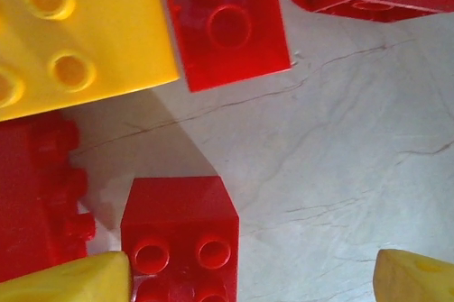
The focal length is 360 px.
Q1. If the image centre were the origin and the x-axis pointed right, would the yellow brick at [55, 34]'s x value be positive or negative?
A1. negative

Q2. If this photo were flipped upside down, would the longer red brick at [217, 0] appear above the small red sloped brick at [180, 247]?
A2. no

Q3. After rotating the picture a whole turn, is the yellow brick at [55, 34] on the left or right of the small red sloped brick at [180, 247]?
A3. left

